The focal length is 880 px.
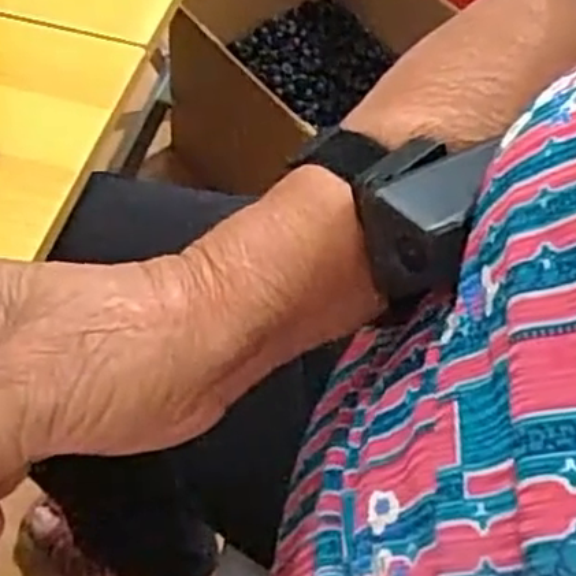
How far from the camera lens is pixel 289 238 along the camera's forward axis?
0.920 ft

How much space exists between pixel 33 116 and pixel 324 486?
0.897 feet

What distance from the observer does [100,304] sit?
259mm

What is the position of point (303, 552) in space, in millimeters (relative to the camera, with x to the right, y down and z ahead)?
(5, 89, 322)

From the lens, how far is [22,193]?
0.450 meters

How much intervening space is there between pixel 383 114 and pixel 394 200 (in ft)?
0.190

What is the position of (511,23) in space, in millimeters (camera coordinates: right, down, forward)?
(83, -98, 318)

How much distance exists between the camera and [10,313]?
10.04 inches

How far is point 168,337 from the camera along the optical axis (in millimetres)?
262

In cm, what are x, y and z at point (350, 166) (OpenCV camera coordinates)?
(2.1, -4.1, 29.4)

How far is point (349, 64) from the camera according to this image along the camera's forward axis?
1058mm

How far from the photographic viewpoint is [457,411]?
0.793 ft

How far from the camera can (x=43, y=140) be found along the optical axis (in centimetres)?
46.8

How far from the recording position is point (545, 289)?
21.0cm

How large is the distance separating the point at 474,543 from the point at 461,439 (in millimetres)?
25
